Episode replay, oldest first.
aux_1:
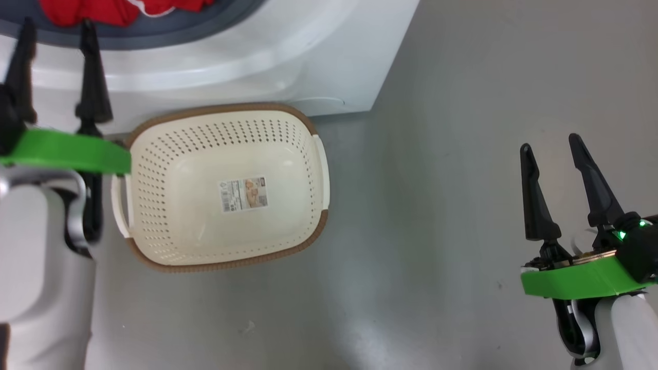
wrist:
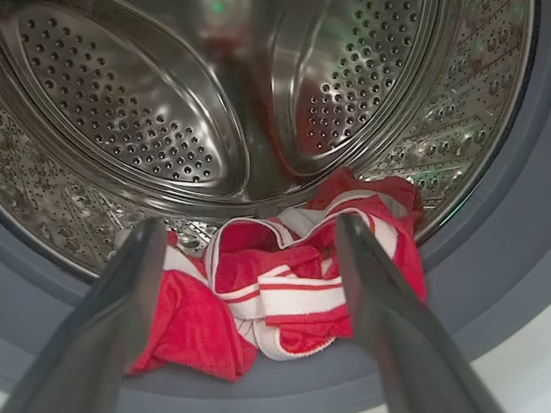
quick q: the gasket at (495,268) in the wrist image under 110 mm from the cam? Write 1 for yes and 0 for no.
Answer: 0
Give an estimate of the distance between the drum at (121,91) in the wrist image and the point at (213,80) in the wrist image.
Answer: Around 110 mm
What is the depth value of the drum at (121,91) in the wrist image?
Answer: Around 499 mm
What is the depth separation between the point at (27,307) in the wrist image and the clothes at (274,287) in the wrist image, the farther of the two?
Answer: Around 49 mm
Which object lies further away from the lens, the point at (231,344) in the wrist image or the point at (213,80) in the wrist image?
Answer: The point at (213,80) in the wrist image
